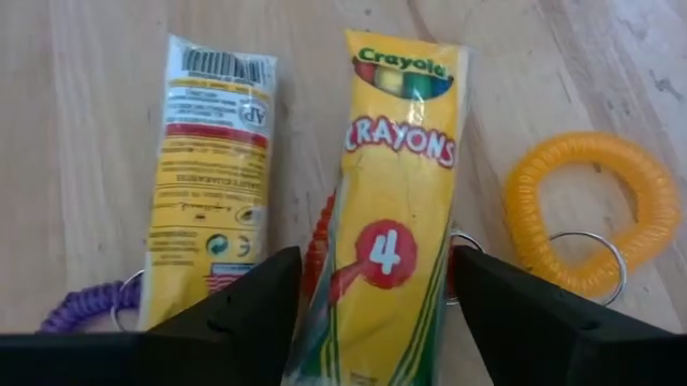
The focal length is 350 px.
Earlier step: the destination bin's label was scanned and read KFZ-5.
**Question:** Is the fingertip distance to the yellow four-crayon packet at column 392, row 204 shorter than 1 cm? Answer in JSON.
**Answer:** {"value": false}

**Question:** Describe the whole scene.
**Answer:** Two dark gripper fingers reach in from the bottom of the view, on either side of a yellow Crayola crayon packet. Another yellow packet with printed text and a barcode lies to the left. Purple, red and orange coiled items with metal rings are also on the light wooden surface.

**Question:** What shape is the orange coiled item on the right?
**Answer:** It is shaped like a round ring.

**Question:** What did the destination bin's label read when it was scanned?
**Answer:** The destination bin's label read KFZ-5.

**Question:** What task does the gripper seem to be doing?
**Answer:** Picking up a crayon packet

